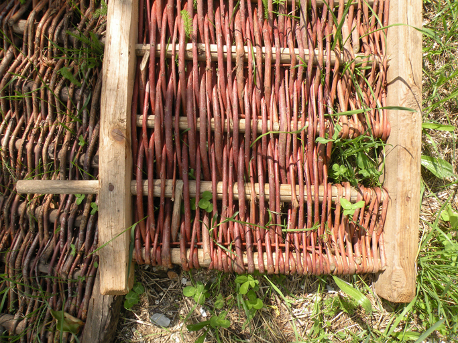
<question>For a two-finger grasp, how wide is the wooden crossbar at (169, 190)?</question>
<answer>2.1 centimetres</answer>
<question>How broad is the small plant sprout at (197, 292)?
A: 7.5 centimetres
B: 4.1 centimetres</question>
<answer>B</answer>
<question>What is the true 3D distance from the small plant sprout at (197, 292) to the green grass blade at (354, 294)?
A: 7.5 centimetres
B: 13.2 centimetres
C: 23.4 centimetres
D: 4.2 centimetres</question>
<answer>C</answer>
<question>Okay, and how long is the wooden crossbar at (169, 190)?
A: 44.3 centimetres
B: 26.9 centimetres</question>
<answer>A</answer>
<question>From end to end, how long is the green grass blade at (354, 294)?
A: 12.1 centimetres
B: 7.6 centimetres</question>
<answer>B</answer>
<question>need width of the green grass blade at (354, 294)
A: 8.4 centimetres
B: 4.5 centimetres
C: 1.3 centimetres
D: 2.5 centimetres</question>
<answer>C</answer>
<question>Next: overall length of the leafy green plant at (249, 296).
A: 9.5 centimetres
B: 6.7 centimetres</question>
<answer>B</answer>
